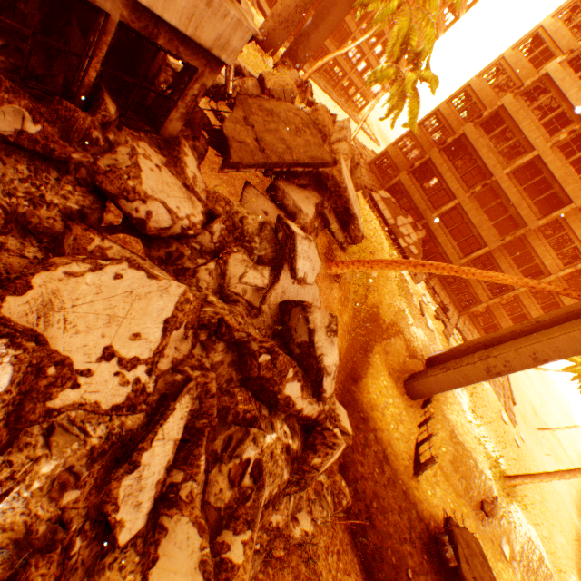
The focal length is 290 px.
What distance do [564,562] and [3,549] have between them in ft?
103

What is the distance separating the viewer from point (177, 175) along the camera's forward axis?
5.91 meters

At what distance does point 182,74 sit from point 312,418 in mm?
7072

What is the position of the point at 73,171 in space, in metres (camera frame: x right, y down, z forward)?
(-3.18, -1.74, 4.24)

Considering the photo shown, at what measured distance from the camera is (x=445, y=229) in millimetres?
26719

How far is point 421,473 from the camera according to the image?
13.4 m

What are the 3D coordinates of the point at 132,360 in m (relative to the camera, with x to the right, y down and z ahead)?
(-1.84, 0.82, 3.40)

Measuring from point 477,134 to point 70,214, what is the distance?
30.2 m

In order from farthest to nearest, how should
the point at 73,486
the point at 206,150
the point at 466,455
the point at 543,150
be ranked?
the point at 543,150, the point at 466,455, the point at 206,150, the point at 73,486

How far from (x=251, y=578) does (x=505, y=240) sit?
28708 mm

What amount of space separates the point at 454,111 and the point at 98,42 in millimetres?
34778

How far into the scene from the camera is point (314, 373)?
603cm

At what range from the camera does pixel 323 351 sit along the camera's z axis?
5906 mm

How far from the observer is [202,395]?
3.75m

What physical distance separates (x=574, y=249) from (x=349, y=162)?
30180 millimetres

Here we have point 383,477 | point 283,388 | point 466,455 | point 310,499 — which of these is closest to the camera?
point 283,388

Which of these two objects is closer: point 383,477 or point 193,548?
point 193,548

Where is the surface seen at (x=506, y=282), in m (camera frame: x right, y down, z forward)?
(6.20, -0.22, 8.35)

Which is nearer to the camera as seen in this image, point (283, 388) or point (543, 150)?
point (283, 388)

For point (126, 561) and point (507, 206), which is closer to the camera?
point (126, 561)

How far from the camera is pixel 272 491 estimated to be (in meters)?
4.35

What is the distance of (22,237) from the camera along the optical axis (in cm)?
387

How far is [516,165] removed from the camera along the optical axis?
917 inches
